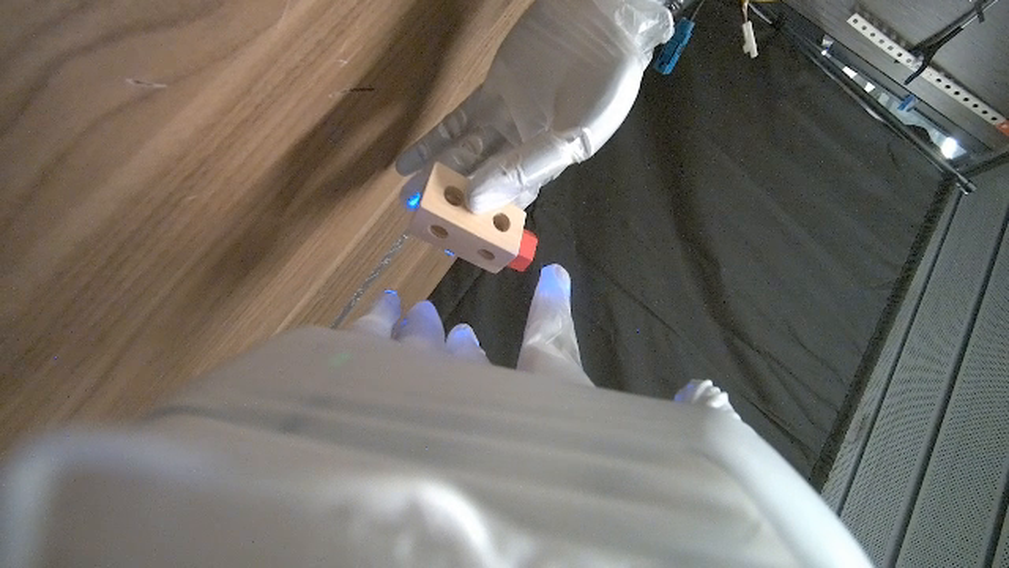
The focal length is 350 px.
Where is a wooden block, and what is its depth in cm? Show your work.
Position in the image: (481, 237)
Endpoints: (422, 197), (519, 244)
Apparent size = √((519 − 422)² + (244 − 197)²) = 108 px
Physical size ≈ 5.9 cm
Depth = focal length × physical size ÷ apparent size = 350 × 5.9 ÷ 108 = 19.1 cm
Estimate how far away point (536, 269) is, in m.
0.700
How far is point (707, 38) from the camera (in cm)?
86.8
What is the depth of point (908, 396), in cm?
129.5
